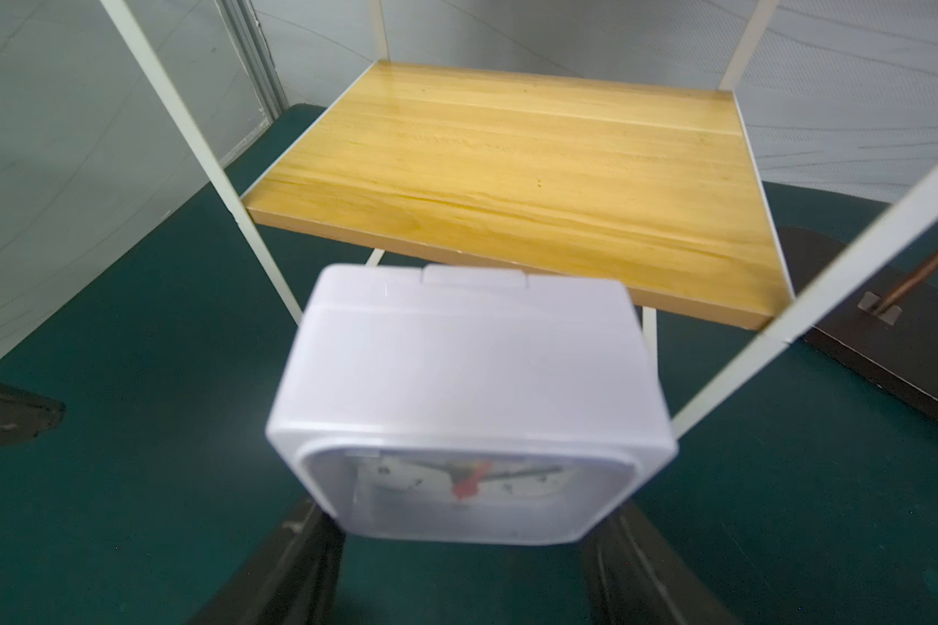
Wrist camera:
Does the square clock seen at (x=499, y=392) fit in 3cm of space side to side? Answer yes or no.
No
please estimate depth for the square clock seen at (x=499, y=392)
In camera coordinates, the square clock seen at (x=499, y=392) has a depth of 6cm.
